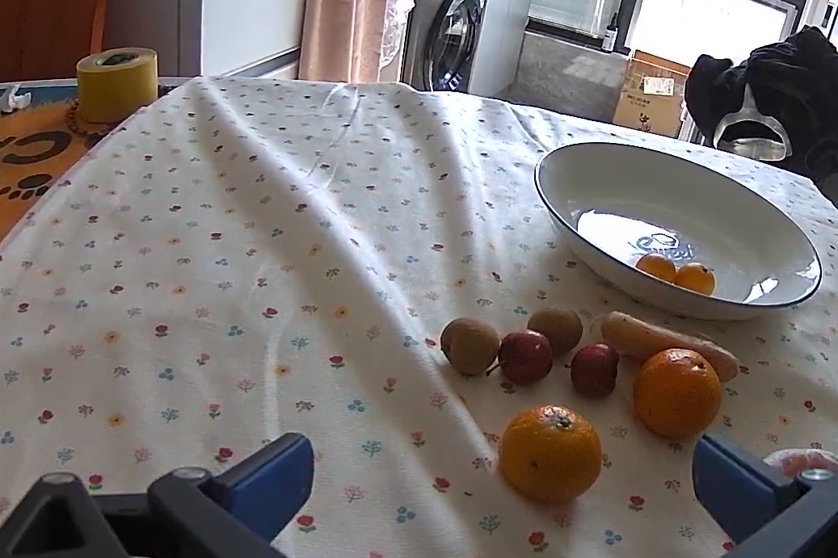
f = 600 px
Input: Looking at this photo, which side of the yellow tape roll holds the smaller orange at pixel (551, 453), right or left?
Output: right
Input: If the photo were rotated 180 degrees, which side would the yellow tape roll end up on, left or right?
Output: right
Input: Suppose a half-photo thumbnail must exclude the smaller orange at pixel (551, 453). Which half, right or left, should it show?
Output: left
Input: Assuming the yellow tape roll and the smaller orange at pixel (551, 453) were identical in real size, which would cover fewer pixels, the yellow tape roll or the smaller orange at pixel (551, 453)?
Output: the yellow tape roll
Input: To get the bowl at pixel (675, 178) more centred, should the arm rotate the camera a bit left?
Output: no
